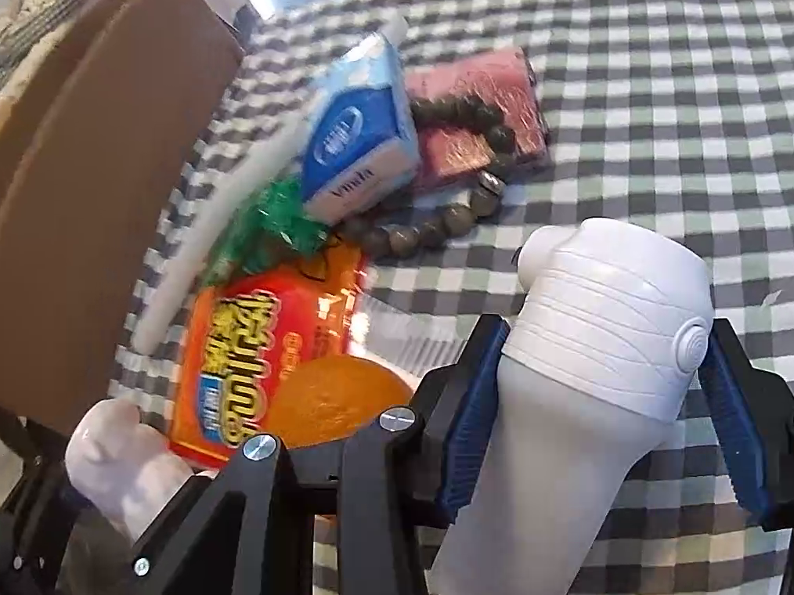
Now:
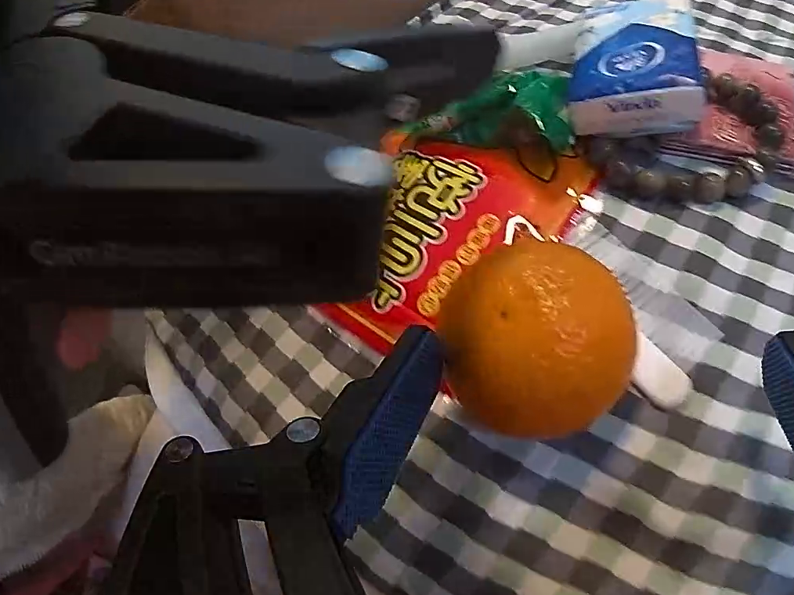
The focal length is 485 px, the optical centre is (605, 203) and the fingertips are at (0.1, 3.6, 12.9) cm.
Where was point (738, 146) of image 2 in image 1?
[472, 163]
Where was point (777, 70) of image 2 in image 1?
[504, 56]
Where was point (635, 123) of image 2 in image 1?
[366, 195]
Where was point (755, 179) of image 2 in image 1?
[496, 191]
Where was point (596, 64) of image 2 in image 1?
[313, 155]
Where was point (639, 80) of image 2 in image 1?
[346, 157]
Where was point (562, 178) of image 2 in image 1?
[334, 270]
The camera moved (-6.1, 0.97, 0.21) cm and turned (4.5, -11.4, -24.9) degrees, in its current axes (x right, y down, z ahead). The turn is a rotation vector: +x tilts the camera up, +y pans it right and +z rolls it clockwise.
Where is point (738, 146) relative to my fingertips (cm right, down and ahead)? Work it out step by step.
In image 1: (472, 163)
Lens distortion: small
Corrected for the turn = (472, 163) rotated by (-4.5, 11.4, 24.9) degrees = (589, 171)
Parallax in x = 589 - 738 = -149 px
Pixels from centre = 589 - 605 = -16 px
Depth = (focal length * move right - pixels from centre * move ahead) / parallax = (485 * (-6.1) - (-16) * 0.21) / (-149) = (-2958.5 - (-3.36)) / (-149) = -2955.14 / (-149) = 19.8 cm
Right of the camera ≈ 5.6 cm
Down from the camera ≈ -2.4 cm
From the fingertips = (right, down, depth) - fingertips = (5.6, -2.4, 19.8) - (0.1, 3.6, 12.9) = (5.5, -6.0, 6.9) cm
Would closing now pinch that exact spot? no
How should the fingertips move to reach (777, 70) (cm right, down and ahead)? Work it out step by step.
In image 1: (504, 56)
Lens distortion: too large to triangulate
Depth ≈ 22.4 cm
Right of the camera ≈ 8.6 cm
Down from the camera ≈ -6.6 cm
From the fingertips = (right, down, depth) - fingertips = (8.6, -6.6, 22.4) - (0.1, 3.6, 12.9) = (8.5, -10.2, 9.5) cm
Would closing now pinch that exact spot? no
